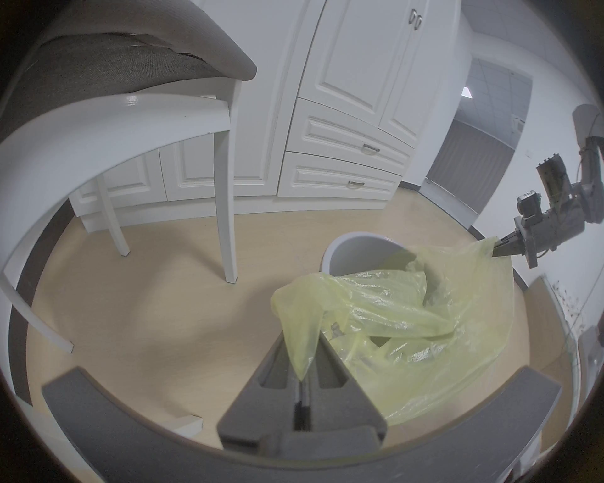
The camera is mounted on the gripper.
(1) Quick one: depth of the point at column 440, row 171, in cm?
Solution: about 430.5 cm
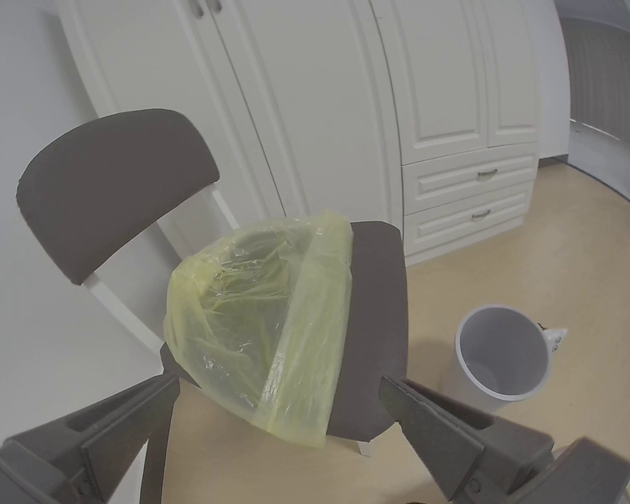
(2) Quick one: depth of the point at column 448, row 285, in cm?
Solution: about 81.8 cm
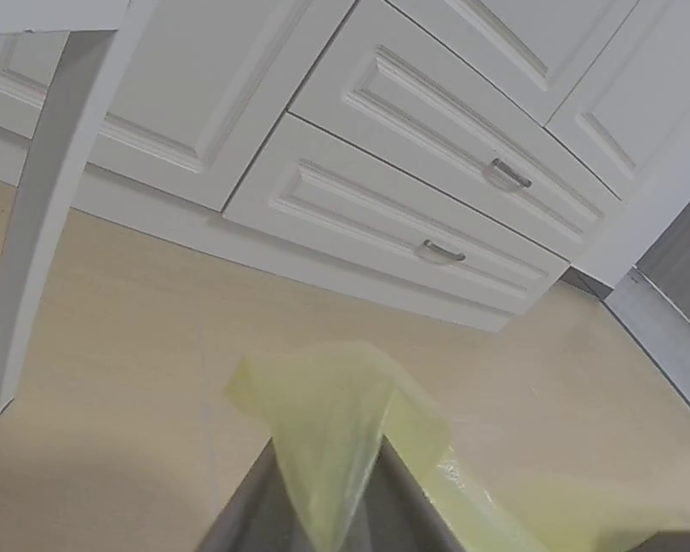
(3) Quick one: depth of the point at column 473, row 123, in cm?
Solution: about 62.4 cm
